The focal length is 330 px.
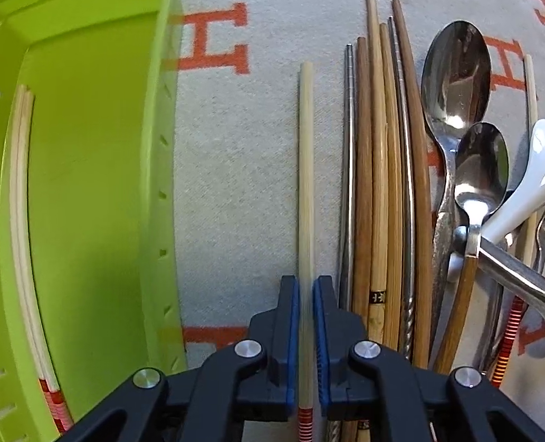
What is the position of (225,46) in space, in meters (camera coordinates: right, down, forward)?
(-0.023, -0.081, 0.135)

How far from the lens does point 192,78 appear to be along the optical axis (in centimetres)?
13.3

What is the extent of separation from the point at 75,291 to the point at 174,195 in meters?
0.07

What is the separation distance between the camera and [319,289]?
0.369 ft

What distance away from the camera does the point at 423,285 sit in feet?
0.41

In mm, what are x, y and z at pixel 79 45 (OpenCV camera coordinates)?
(-104, -90, 131)

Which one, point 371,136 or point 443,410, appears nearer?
point 443,410

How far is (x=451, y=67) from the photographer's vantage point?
11.8 centimetres

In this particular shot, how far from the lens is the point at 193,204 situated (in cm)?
13.1

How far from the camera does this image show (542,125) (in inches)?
4.97

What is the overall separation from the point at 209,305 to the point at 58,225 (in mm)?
79

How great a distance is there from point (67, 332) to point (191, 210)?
86 mm

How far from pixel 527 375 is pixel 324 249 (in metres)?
0.15

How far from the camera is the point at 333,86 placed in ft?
0.44

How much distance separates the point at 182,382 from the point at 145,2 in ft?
0.52

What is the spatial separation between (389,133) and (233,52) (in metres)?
0.08

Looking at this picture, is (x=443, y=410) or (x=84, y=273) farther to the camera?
(x=84, y=273)

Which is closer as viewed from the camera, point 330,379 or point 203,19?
point 330,379

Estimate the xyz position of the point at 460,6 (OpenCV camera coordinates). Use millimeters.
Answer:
(112, -130, 141)

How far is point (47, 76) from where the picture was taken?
5.08 inches

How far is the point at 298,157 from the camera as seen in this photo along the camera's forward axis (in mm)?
133
